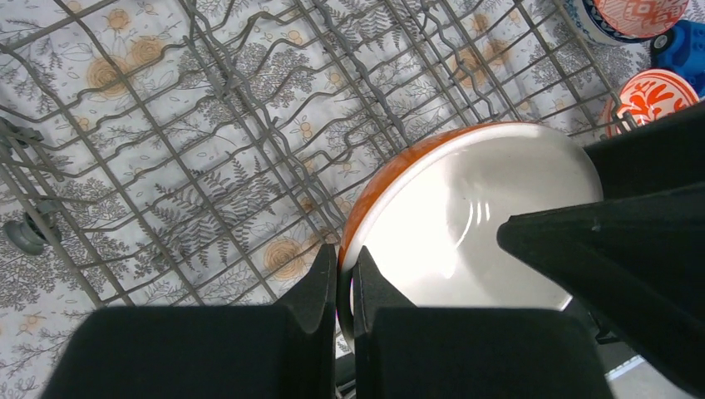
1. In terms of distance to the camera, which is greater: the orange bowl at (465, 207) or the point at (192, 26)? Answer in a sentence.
The point at (192, 26) is further.
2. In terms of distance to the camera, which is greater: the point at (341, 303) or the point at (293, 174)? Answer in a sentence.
The point at (293, 174) is further.
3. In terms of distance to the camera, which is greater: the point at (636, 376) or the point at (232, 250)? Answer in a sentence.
The point at (636, 376) is further.
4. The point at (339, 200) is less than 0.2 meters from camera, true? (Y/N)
N
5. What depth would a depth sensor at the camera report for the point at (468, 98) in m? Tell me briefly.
0.38 meters.
